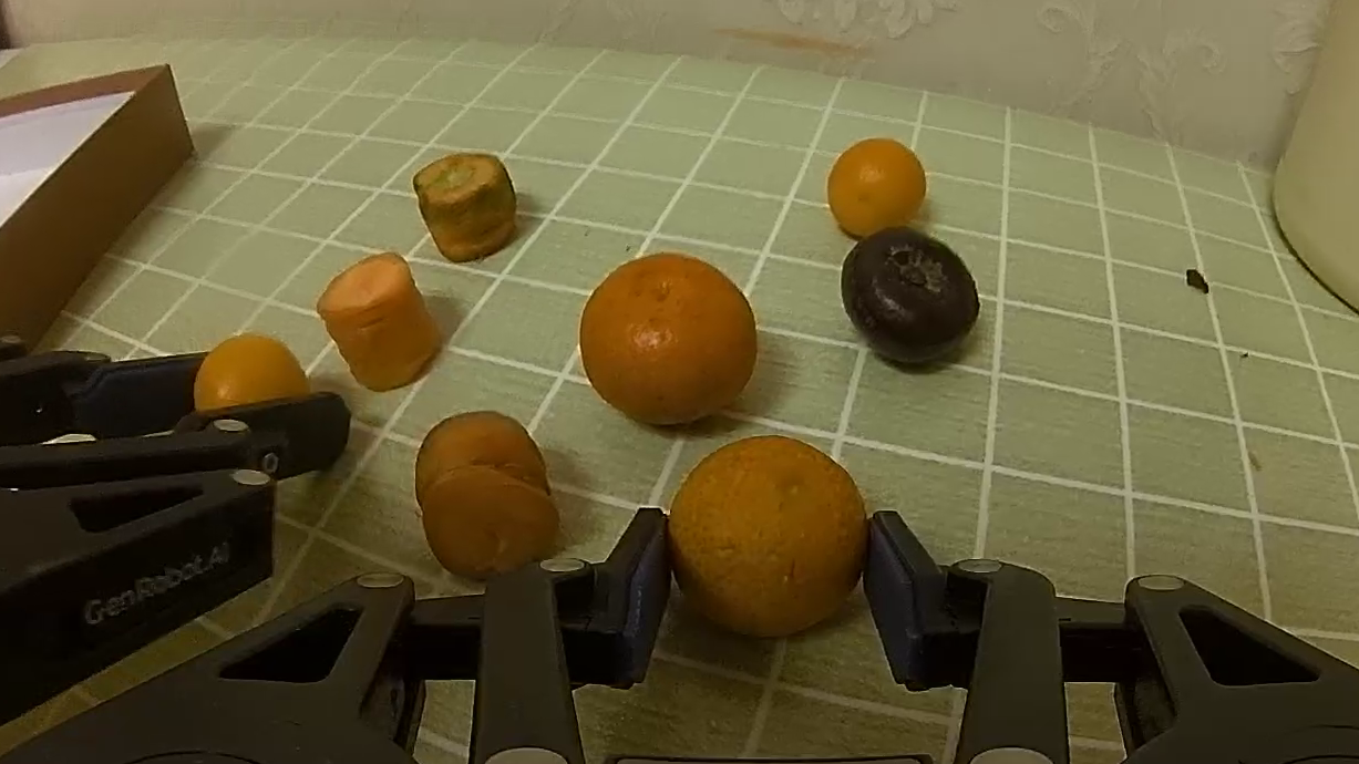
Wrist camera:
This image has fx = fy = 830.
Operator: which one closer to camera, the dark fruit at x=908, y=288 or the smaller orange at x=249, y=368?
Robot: smaller orange
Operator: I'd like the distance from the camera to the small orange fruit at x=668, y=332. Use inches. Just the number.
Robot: 7.6
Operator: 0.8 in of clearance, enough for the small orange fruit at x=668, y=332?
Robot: No
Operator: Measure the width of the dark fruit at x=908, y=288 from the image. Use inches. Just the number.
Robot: 1.4
